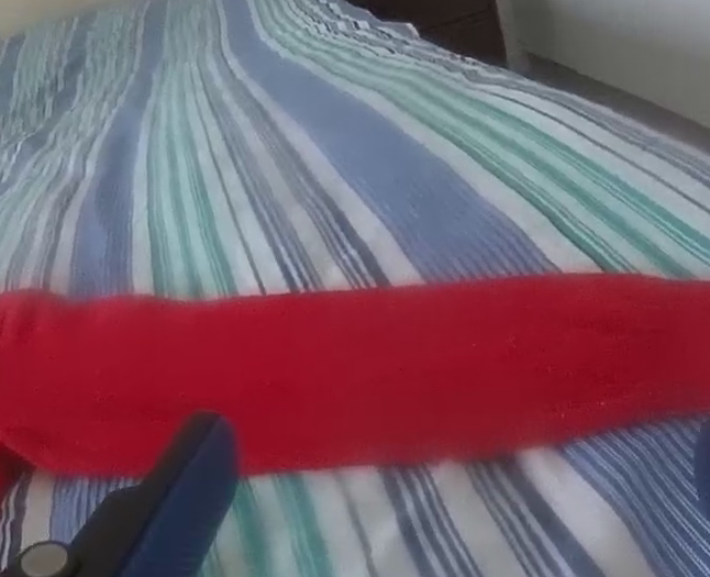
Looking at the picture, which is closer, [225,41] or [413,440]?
[413,440]

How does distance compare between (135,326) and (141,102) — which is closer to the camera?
(135,326)

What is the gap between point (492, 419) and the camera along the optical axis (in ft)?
0.790

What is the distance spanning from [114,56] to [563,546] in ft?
4.507

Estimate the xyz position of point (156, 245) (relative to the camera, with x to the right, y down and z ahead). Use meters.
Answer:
(-0.139, -0.028, 0.459)

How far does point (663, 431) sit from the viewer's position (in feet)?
0.691

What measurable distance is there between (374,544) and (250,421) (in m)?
0.089

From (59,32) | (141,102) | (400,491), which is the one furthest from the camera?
(59,32)

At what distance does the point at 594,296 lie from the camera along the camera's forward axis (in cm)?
27.1

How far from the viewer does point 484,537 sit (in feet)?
0.666

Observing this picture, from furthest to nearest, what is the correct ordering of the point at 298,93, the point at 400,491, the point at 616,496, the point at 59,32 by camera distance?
the point at 59,32
the point at 298,93
the point at 400,491
the point at 616,496

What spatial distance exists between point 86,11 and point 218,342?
57.96 inches

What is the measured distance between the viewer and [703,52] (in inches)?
43.74

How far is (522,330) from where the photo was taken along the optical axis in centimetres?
27.0

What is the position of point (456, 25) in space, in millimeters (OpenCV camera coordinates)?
(241, -649, 1576)

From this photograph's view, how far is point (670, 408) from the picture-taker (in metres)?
0.214

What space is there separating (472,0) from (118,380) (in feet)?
4.901

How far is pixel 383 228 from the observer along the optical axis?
1.223 ft

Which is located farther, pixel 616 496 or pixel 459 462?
pixel 459 462

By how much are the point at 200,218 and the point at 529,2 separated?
1639mm

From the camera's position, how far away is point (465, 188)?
37.5cm

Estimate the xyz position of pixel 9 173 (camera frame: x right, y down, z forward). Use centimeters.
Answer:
(-53.9, -16.4, 93.8)

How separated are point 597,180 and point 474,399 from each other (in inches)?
6.12
